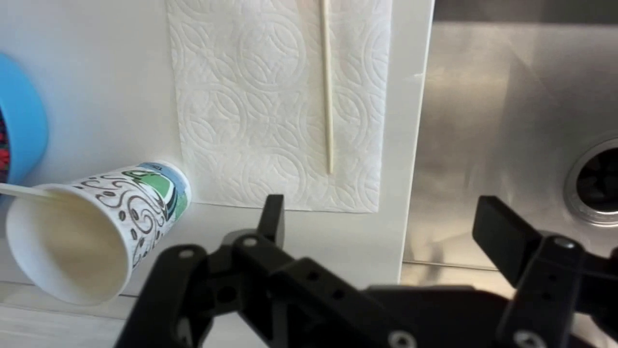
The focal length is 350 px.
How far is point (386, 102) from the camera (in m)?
0.288
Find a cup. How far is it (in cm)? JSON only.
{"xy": [80, 245], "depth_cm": 26.8}
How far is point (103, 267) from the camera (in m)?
0.263
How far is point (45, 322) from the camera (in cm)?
38.1
